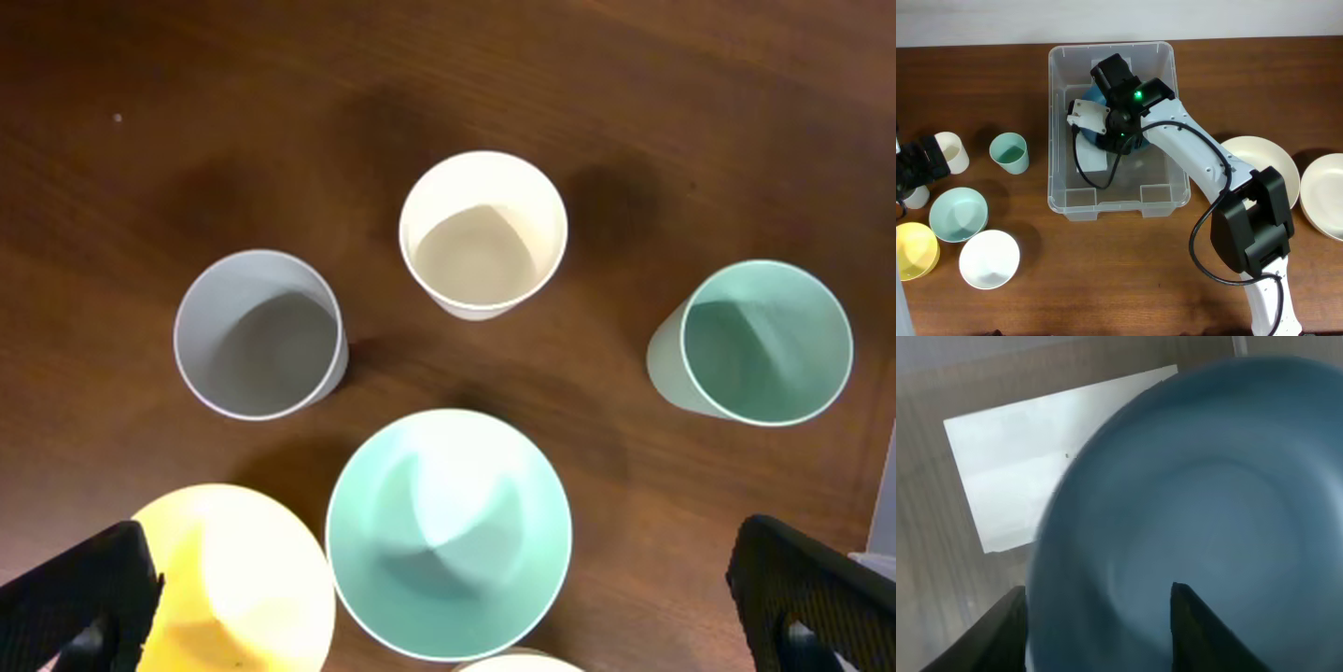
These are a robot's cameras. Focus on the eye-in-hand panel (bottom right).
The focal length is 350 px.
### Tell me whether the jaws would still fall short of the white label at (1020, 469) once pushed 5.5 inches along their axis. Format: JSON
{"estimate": false}

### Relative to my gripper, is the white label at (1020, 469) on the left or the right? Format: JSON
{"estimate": "left"}

